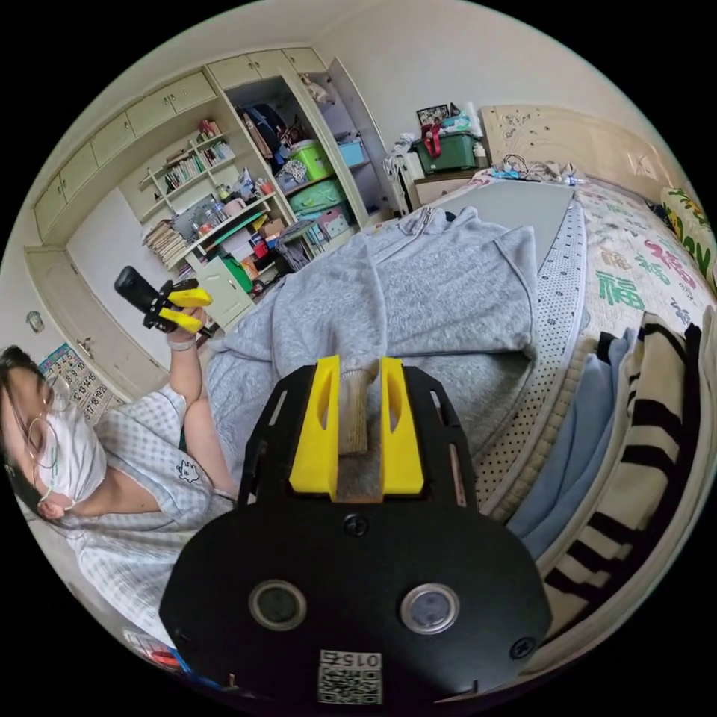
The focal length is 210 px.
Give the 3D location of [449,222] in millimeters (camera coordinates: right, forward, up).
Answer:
(226, 420, 343)

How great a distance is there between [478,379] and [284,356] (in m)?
0.221

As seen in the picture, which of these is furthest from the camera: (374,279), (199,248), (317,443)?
(199,248)

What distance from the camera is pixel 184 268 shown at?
1.455 m

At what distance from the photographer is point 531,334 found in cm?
15.5

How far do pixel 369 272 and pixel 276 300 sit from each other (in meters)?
0.196

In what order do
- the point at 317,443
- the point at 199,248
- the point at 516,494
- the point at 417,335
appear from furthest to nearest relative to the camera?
the point at 199,248 → the point at 417,335 → the point at 516,494 → the point at 317,443

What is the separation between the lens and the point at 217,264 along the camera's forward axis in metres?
1.505

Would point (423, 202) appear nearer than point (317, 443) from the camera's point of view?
No

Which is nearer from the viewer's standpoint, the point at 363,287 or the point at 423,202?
the point at 363,287

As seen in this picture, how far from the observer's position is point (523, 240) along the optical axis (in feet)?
0.795

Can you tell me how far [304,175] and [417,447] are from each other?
8.137 feet

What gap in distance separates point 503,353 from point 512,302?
63 millimetres

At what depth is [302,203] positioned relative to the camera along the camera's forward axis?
1742 millimetres

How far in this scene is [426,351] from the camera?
197 millimetres

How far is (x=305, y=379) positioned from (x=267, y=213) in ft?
7.900

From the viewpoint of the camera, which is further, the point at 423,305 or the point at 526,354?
the point at 423,305

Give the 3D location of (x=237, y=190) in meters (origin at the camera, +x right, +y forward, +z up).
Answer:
(-1.209, 1.505, 1.751)

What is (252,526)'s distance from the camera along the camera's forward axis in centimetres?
4.2

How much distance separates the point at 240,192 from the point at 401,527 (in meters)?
2.586

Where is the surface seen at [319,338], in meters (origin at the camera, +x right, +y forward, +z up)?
(-0.050, 0.281, 0.034)

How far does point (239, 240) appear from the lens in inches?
67.67

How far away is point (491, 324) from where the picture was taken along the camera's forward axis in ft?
0.582
